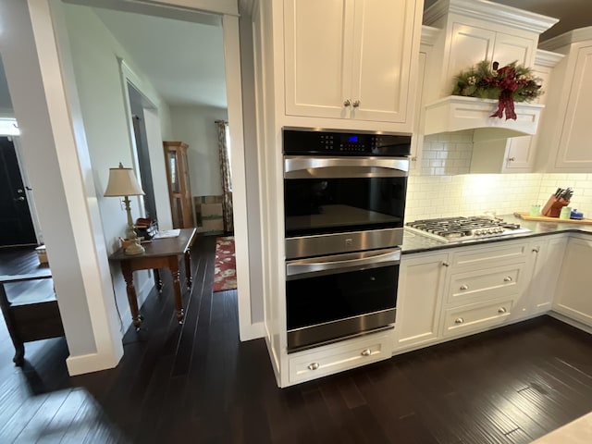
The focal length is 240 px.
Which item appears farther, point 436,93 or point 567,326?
point 567,326

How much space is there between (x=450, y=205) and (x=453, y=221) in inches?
9.3

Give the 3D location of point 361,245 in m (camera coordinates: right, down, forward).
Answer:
(0.40, 0.14, 1.49)

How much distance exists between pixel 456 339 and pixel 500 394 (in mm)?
509

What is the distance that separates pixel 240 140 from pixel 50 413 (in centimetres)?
204

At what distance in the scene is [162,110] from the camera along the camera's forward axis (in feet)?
14.1

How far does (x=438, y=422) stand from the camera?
1415mm

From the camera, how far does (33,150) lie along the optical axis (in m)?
1.42

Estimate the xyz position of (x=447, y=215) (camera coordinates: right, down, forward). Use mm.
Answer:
(1510, -60, 2443)

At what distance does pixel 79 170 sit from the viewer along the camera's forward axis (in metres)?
1.50

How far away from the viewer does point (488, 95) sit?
5.82 ft

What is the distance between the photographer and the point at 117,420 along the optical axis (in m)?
1.42

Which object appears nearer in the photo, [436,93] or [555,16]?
[436,93]

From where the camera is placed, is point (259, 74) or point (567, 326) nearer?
point (259, 74)

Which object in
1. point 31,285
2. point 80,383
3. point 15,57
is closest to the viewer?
point 15,57

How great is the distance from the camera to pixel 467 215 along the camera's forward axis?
2523mm

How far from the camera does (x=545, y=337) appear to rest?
210 cm

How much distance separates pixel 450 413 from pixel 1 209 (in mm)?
6886

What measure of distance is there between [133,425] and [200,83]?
4.00 meters

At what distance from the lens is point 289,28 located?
1.15 m

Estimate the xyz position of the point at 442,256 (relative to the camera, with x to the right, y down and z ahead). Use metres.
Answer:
(1.05, 0.25, 1.76)

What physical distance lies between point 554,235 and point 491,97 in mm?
1342

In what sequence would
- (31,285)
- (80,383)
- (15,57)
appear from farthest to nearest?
(31,285)
(80,383)
(15,57)
